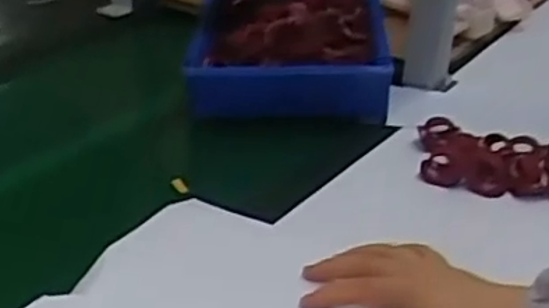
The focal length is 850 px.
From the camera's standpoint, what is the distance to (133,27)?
1.074 meters

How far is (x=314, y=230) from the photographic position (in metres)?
0.692

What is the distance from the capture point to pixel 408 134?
2.675ft

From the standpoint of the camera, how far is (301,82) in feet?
2.676

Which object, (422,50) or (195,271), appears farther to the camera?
(422,50)

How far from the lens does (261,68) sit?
810mm

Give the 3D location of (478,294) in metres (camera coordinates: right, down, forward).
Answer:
(0.134, 0.093, 0.563)

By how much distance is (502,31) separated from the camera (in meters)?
1.062

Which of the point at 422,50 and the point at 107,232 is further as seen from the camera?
the point at 422,50

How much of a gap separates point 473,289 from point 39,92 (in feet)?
2.203

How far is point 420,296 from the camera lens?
1.836 ft

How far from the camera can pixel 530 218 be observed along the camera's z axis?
2.478 feet

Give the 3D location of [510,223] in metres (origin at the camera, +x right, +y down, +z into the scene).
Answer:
(0.208, 0.061, 0.756)

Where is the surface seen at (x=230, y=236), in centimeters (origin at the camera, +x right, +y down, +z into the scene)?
(-3.5, 6.5, 66.9)

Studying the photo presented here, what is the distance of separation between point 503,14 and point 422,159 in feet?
1.253

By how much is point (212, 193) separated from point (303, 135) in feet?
0.349

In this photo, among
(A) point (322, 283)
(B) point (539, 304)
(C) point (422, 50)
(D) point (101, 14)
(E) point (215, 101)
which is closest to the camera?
(B) point (539, 304)

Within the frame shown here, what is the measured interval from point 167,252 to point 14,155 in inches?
22.54

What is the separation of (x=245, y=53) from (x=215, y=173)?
137mm

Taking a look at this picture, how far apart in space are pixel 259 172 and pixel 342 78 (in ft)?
0.401

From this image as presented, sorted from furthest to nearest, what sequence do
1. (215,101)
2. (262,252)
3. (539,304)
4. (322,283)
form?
(215,101) > (262,252) > (322,283) > (539,304)

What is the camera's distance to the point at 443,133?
2.588 feet
